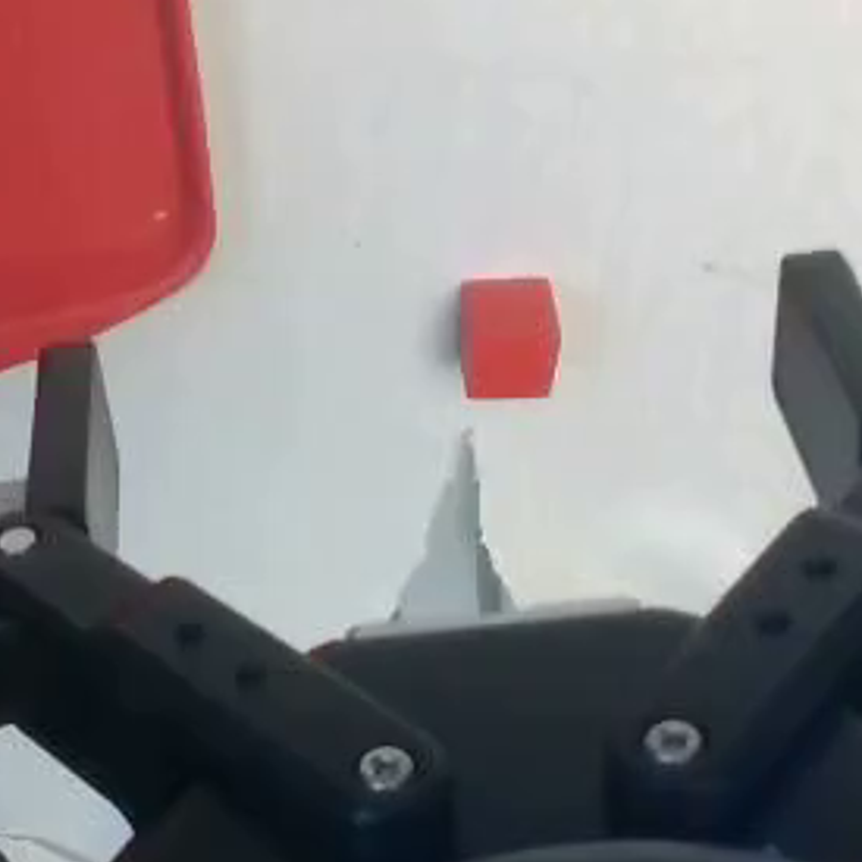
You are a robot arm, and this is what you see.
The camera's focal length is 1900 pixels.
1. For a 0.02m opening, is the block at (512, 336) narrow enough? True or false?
False.
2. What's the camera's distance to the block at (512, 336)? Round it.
0.62m.
